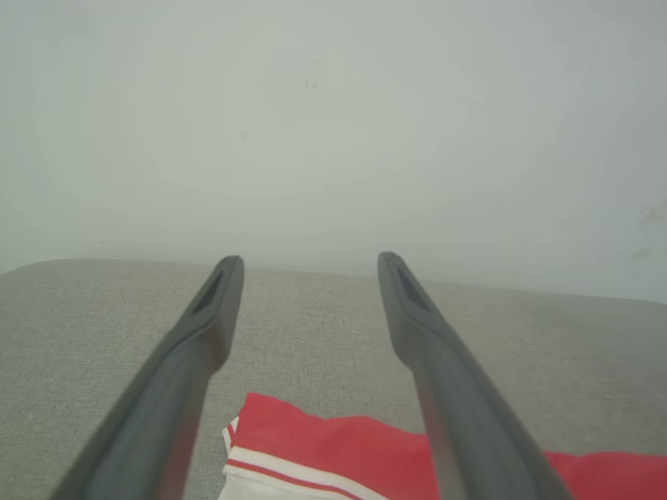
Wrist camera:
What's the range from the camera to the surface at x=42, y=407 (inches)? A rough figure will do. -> The distance from the camera to the surface at x=42, y=407 is 10 inches.
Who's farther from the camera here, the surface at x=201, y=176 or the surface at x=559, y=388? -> Of the surface at x=201, y=176 and the surface at x=559, y=388, the camera is farther from the surface at x=201, y=176.
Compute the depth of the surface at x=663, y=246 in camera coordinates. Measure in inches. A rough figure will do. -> In camera coordinates, the surface at x=663, y=246 has a depth of 29 inches.
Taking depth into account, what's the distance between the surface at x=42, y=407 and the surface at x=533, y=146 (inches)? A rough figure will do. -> The distance from the surface at x=42, y=407 to the surface at x=533, y=146 is 30 inches.
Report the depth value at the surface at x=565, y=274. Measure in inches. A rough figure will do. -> Relative to the camera, the surface at x=565, y=274 sits at a depth of 30 inches.
